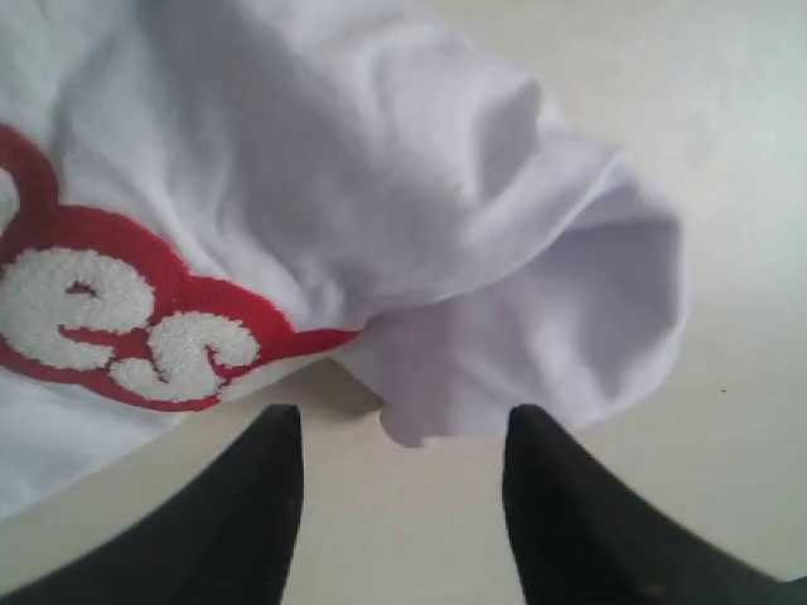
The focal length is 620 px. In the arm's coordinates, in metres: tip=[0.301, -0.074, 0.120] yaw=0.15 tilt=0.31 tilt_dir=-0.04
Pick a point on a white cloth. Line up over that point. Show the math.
White cloth: at (334, 158)
Where the gripper would land: (328, 291)
Gap right in the picture ≈ 0.001 m
Gap up in the picture ≈ 0.041 m
Picture right, in the arm's axes = (cos(yaw), sin(yaw)) = (cos(0.15), sin(0.15)) = (0.989, 0.149)
Picture up, in the arm's axes = (-sin(yaw), cos(yaw)) = (-0.149, 0.989)
Move = gap right × picture right + gap up × picture up = 0.001 × (0.989, 0.149) + 0.041 × (-0.149, 0.989) = (-0.005, 0.041) m
Target = tip + move = (0.301, -0.074) + (-0.005, 0.041) = (0.296, -0.033) m
Length of the move = √((-0.005)² + 0.041²) = 0.041 m
Lined up before the move (within 0.02 m)? 0.041 ≥ 0.02, so no
